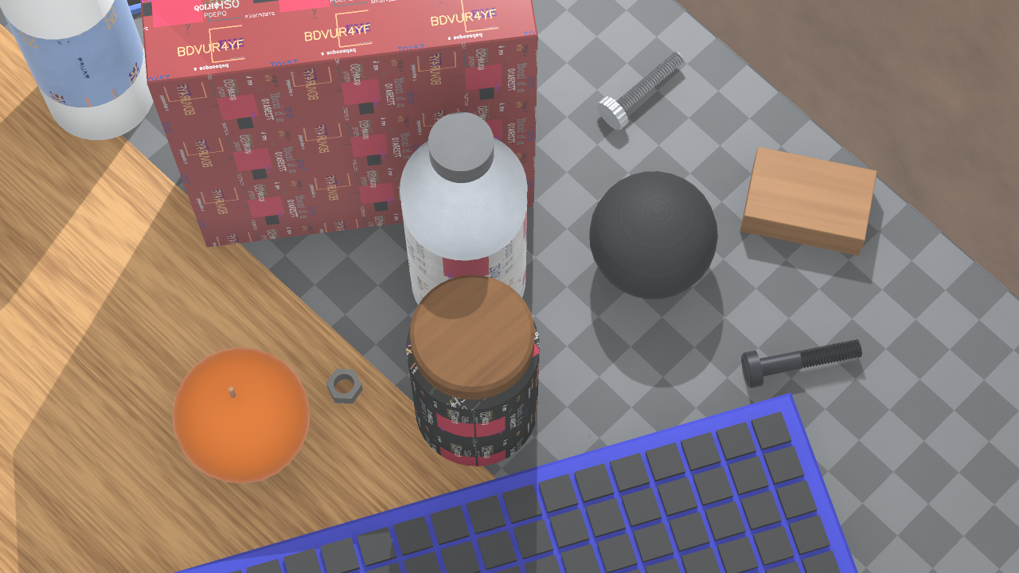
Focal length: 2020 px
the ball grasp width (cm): 6.5
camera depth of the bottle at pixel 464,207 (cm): 94.2
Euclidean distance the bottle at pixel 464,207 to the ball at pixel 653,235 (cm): 12.1
